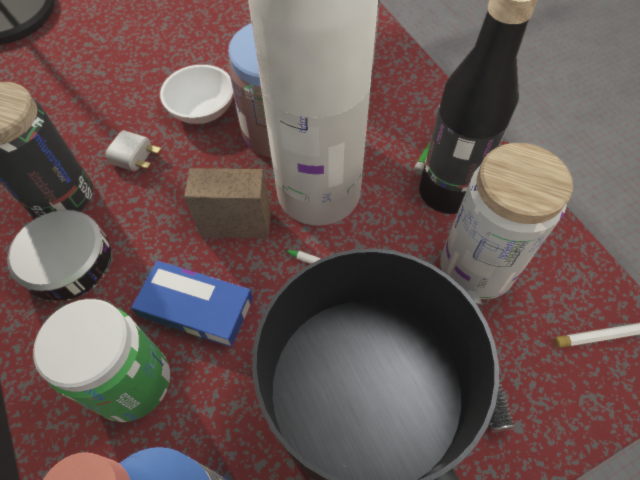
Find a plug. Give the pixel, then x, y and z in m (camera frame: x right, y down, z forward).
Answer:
(130,151), at (-0.200, -0.094, 0.545)

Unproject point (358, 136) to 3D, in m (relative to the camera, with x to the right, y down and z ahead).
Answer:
(0.032, -0.087, 0.433)

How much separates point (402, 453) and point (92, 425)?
0.256 meters

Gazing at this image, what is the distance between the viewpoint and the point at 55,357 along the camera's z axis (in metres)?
0.345

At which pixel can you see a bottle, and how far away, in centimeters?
(475,106), 40.3 centimeters

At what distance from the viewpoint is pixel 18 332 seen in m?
0.470

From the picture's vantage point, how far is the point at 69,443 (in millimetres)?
422

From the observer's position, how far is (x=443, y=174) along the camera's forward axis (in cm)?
48.0

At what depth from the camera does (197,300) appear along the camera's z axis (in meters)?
0.461

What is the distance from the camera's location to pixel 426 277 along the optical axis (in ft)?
1.329

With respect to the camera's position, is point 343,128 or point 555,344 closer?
point 343,128

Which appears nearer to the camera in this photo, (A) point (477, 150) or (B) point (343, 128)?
(B) point (343, 128)

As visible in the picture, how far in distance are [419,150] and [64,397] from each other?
423mm

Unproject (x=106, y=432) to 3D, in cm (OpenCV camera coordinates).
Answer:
(-17.6, 15.9, 42.6)

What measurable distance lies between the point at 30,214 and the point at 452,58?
1.633 meters

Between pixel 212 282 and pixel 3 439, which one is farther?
pixel 3 439

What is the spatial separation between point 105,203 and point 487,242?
15.11 inches

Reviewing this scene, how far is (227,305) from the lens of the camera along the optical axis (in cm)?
45.8

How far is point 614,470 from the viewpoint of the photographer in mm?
1155
